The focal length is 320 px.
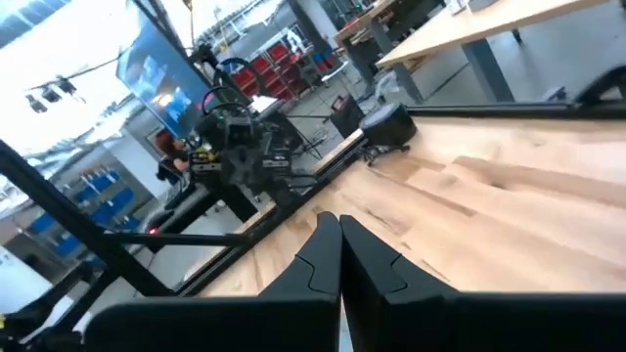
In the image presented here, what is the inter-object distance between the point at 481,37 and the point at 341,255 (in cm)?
131.2

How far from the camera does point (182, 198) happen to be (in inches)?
51.68

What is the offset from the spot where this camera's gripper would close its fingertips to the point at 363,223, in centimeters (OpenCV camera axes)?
(7.7, 6.0, 43.5)

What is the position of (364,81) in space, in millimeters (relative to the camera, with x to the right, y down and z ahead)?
(586, -1085, 3573)

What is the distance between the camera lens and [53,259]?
162.32 inches

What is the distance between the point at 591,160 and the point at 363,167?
424 mm

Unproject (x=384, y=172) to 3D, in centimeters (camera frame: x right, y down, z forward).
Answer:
(14.7, -1.1, 64.4)

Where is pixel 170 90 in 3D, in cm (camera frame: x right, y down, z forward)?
(-57.6, -35.5, 128.3)

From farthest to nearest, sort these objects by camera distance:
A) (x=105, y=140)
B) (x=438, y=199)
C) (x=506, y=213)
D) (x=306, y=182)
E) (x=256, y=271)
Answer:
(x=105, y=140), (x=306, y=182), (x=256, y=271), (x=438, y=199), (x=506, y=213)

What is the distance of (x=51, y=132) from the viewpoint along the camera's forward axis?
4069mm

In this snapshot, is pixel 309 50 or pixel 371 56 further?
pixel 309 50

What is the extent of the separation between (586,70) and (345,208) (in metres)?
2.211

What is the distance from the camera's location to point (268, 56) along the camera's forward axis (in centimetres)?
452.7

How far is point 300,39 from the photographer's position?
453.4cm

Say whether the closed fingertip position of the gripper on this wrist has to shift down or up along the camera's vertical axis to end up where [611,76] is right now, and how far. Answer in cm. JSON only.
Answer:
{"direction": "up", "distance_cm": 14.2}

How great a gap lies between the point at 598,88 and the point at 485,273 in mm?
281

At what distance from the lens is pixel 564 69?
6.860ft

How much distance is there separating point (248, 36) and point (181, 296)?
4.348 m

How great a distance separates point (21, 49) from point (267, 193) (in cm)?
426.9

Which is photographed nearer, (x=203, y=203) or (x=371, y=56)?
(x=203, y=203)

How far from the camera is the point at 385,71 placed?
316.1 centimetres

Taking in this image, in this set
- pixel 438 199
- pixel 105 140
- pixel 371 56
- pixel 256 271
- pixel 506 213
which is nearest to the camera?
pixel 506 213

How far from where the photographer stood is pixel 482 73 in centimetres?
165.1

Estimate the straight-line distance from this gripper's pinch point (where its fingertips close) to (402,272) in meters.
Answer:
0.043

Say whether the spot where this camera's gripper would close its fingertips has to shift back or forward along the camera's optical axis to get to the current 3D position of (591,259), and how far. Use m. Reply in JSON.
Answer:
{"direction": "forward", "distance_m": 0.163}

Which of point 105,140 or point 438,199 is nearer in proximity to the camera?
point 438,199

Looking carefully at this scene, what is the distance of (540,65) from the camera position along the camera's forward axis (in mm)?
2344
